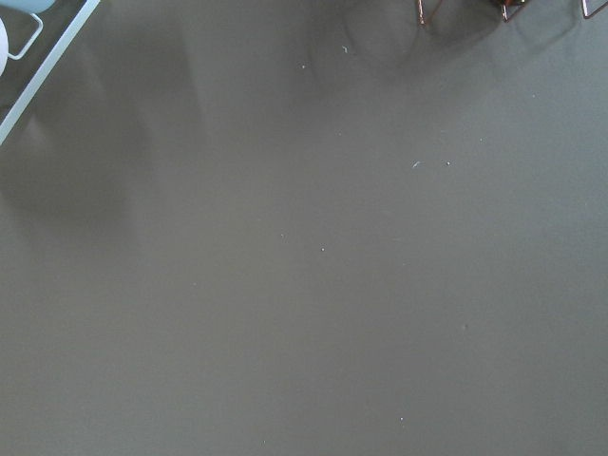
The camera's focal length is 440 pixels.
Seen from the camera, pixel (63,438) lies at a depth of forty-one centimetres.
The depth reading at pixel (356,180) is forty-four centimetres.
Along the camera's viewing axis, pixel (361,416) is forty-three centimetres out.
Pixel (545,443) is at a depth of forty-four centimetres.
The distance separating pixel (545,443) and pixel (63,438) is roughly forty-seven centimetres.
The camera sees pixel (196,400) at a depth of forty-two centimetres.
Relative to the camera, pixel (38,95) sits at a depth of forty-three centimetres.
